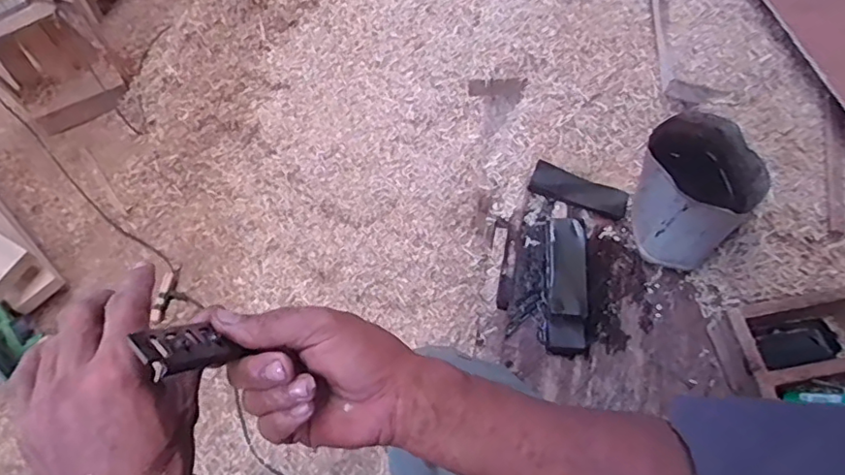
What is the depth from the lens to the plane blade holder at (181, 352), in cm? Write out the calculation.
Opposite edges: (128, 336), (250, 353)
True size across the view ≈ 7.3 cm
Size in pixels = sqrt((250 - 128)^2 + (353 - 336)^2) = 123 px
Focal length ≈ 570 px
Distance from the camera = focal length * true size / size in pixels = 570 * 7.3 / 123 = 33.8 cm
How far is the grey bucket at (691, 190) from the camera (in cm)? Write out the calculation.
Opposite edges: (691, 111), (691, 270)
True size across the view ≈ 23.5 cm
Size in pixels = 270 - 111 = 159 px
Distance from the camera = focal length * true size / size in pixels = 570 * 23.5 / 159 = 84.2 cm
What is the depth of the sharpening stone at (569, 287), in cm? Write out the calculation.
Opposite edges: (567, 217), (566, 355)
True size across the view ≈ 20.2 cm
Size in pixels = sqrt((567 - 566)^2 + (355 - 217)^2) = 138 px
Distance from the camera = focal length * true size / size in pixels = 570 * 20.2 / 138 = 83.4 cm
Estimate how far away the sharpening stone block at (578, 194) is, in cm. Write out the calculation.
Opposite edges: (532, 174), (626, 210)
True size across the view ≈ 16.3 cm
Size in pixels = sqrt((626 - 532)^2 + (210 - 174)^2) = 101 px
Distance from the camera = focal length * true size / size in pixels = 570 * 16.3 / 101 = 92.0 cm
